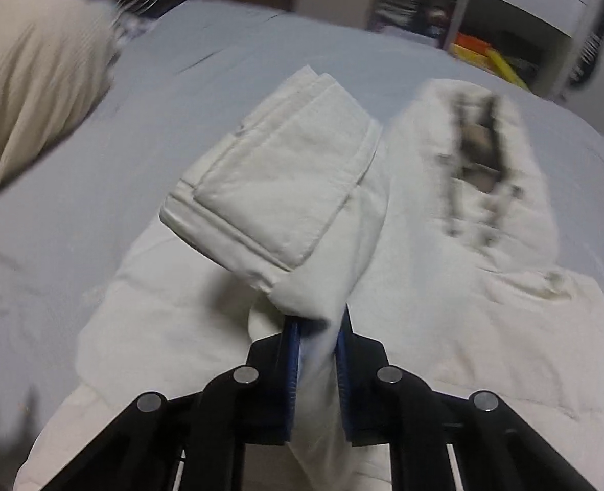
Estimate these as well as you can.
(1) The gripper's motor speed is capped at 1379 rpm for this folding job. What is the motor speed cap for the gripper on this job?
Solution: The motor speed is capped at 1379 rpm.
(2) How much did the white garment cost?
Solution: Can't tell from the photo
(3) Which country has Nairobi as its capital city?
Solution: Kenya
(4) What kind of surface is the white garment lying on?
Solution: It is lying on a flat surface covered with plain greyish fabric, which looks like a bed.
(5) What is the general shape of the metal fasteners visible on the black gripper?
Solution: Round
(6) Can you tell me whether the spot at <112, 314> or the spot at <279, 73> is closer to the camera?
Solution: Between the spot at <112, 314> and the spot at <279, 73>, the lens is nearest to the spot at <112, 314>.
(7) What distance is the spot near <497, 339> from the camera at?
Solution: The depth of the spot near <497, 339> is 21.7 cm.
